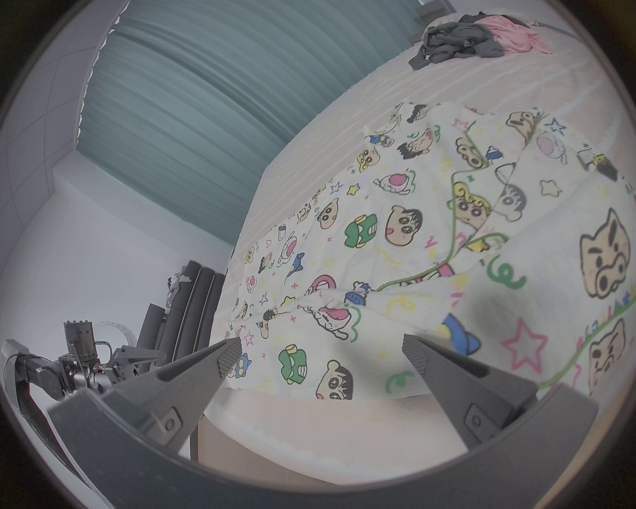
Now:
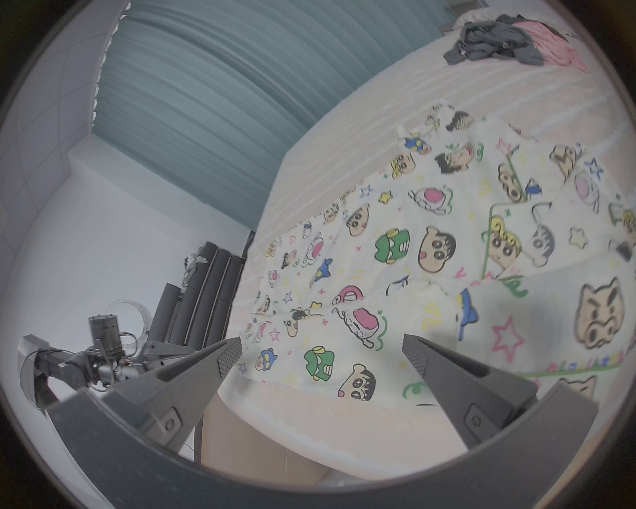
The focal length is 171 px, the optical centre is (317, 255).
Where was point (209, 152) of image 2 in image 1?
[190, 169]
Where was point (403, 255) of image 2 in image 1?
[372, 237]
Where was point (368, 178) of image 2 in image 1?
[337, 176]
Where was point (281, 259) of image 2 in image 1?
[258, 264]
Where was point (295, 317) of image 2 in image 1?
[266, 318]
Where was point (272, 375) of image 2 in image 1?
[247, 382]
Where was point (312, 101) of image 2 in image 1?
[291, 118]
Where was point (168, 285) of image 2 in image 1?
[151, 306]
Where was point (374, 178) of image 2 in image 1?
[342, 175]
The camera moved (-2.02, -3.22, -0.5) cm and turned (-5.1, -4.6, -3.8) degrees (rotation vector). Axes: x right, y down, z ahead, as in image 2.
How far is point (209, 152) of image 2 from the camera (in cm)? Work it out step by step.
Same point in image 1: (190, 169)
Lens distortion: too large to triangulate
Estimated depth ~ 142.5 cm
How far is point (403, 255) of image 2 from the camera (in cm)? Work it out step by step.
Same point in image 1: (372, 237)
Lens distortion: small
Corrected for the turn = (372, 237) rotated by (5.1, 4.6, 3.8) degrees = (390, 225)
Parallax in y = 225 - 255 = -30 px
Pixels from centre = 225 - 255 = -30 px
Depth = (focal length * move down - pixels from centre * move ahead) / parallax = (171 * (-3.22) - (-30) * (-0.5)) / (-30) = (-550.62 - 15) / (-30) = -565.62 / (-30) = 18.9 cm
